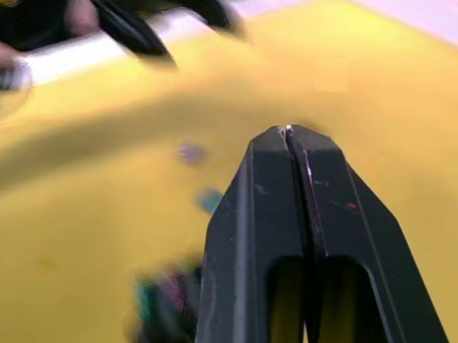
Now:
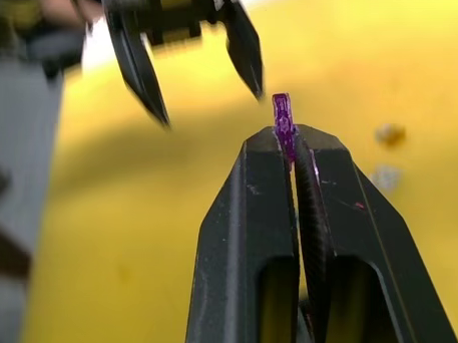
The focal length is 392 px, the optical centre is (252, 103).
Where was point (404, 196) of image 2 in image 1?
hidden
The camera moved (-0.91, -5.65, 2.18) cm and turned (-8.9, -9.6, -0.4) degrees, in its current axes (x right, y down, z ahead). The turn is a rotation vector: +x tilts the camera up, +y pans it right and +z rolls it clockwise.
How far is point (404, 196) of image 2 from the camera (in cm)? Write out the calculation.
Match in image 1: hidden, so can't triangulate
Depth by eye ≈ 28.5 cm
